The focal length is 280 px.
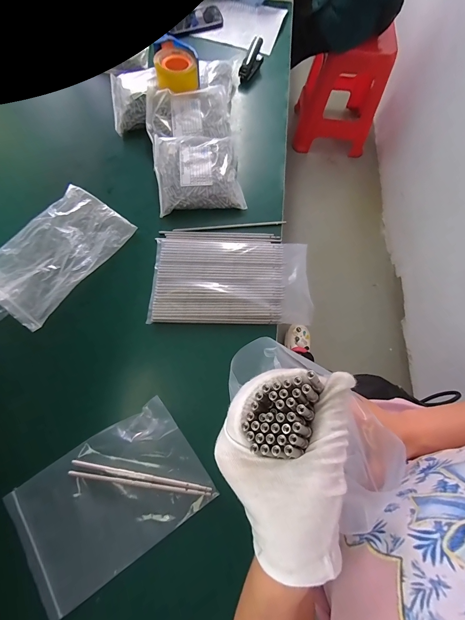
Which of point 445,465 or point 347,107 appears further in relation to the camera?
point 347,107

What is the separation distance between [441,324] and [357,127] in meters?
1.06

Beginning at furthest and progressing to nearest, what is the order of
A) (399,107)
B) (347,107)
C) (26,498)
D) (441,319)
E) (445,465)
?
(347,107) > (399,107) > (441,319) > (26,498) > (445,465)

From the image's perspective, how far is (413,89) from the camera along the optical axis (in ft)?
4.00

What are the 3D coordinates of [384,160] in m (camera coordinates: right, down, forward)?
(0.780, -0.768, 1.419)

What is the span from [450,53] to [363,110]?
37.5 cm

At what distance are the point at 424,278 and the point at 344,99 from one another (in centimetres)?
111.5

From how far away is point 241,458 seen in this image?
15.8 centimetres

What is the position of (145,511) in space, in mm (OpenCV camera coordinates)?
(-145, 336, 462)

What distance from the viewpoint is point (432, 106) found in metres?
1.15

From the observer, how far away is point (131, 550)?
0.44 m

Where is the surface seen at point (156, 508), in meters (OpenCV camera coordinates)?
(-0.126, 0.329, 0.460)

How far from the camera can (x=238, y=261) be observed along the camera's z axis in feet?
1.90

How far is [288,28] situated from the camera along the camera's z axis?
2.492 ft

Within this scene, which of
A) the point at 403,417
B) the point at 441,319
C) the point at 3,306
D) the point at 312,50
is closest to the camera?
the point at 403,417

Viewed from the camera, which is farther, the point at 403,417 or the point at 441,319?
the point at 441,319

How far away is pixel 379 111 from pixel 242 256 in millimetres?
1448

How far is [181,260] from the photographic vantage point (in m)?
0.57

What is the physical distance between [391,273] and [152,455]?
4.211ft

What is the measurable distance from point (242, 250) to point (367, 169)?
1445 mm

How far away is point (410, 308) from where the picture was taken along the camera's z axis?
45.15 inches

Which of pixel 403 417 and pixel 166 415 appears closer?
pixel 403 417

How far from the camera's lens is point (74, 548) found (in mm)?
437
